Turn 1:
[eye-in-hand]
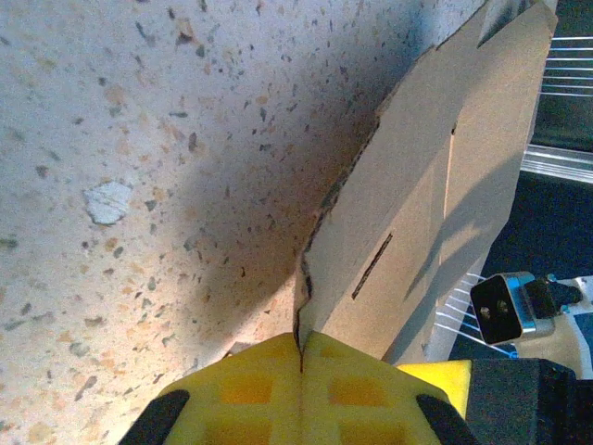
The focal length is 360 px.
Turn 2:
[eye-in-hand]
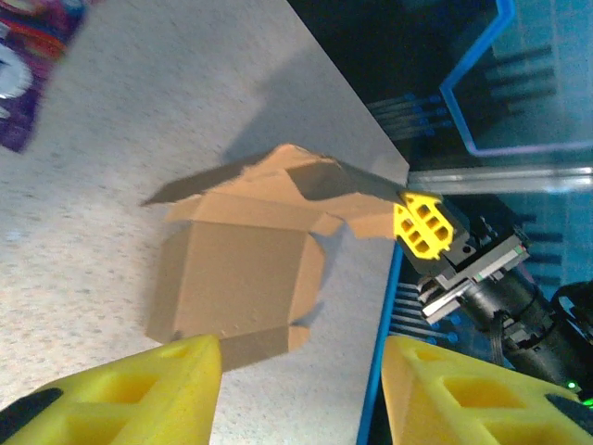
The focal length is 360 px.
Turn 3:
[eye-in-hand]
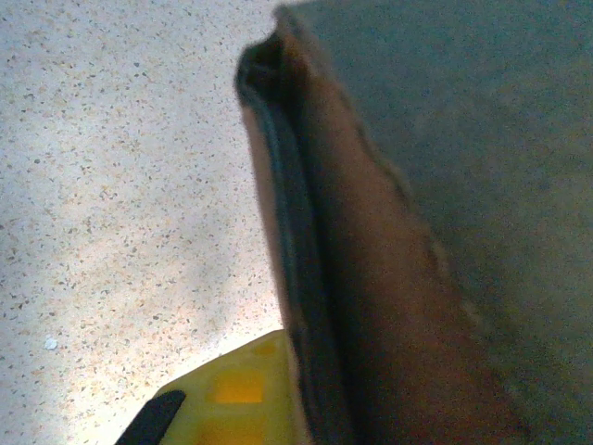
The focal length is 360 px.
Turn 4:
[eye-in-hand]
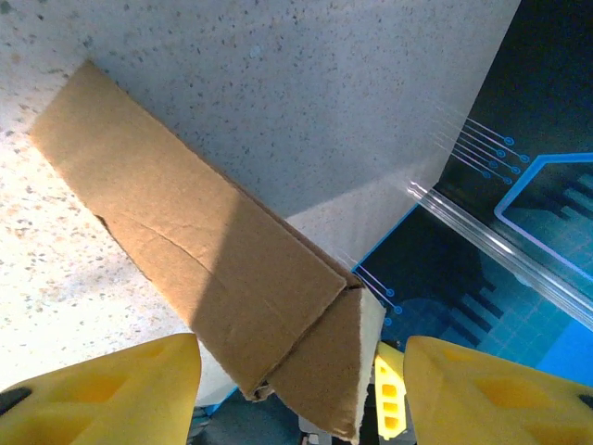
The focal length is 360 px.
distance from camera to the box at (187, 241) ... 4.4 inches.
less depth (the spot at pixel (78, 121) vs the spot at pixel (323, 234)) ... The spot at pixel (78, 121).
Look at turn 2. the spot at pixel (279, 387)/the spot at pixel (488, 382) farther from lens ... The spot at pixel (279, 387).
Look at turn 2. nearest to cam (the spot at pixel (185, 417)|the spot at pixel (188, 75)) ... The spot at pixel (185, 417).
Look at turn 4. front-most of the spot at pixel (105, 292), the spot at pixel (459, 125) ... The spot at pixel (105, 292).
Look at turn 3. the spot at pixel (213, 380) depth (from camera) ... 2.7 inches.
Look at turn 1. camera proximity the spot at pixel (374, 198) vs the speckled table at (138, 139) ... The speckled table at (138, 139).
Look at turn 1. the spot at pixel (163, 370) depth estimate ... 3.3 inches.
